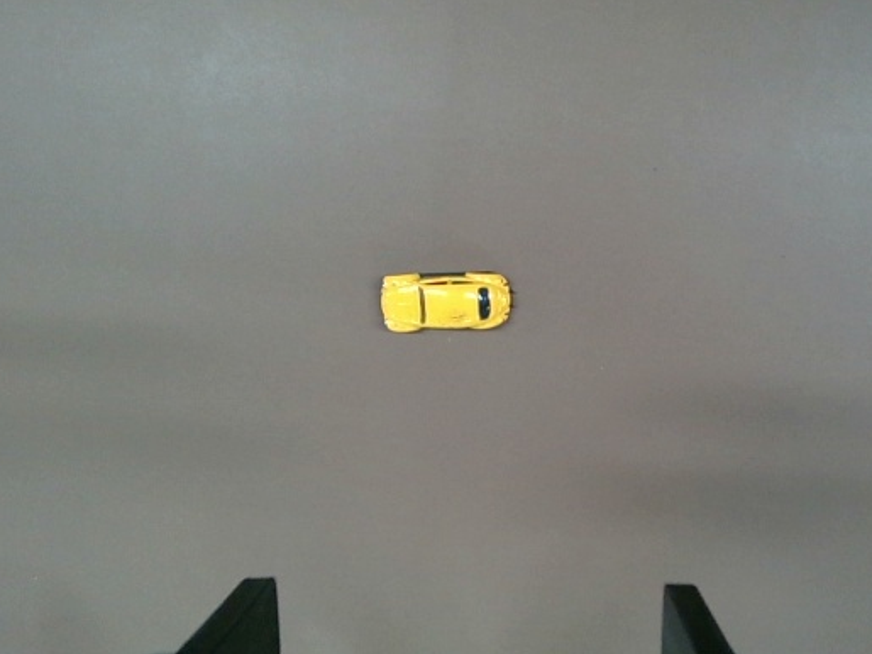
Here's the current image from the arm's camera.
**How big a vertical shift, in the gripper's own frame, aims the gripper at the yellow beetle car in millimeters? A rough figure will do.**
up 63

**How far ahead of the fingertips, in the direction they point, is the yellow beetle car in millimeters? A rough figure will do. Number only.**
367

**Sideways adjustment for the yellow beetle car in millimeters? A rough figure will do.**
left 23

